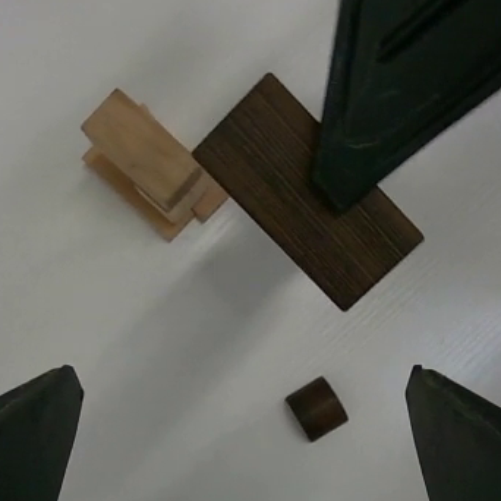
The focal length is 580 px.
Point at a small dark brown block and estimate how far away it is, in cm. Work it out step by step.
Location: (317, 409)
Edges: (304, 387), (331, 431)
Size in pixels = √((331 − 304)² + (431 − 387)²) = 52 px
Actual size ≈ 3.3 cm
Distance = focal length × actual size ÷ size in pixels = 580 × 3.3 ÷ 52 = 36.8 cm
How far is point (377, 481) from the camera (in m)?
0.388
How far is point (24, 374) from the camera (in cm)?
36.5
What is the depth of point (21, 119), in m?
0.363
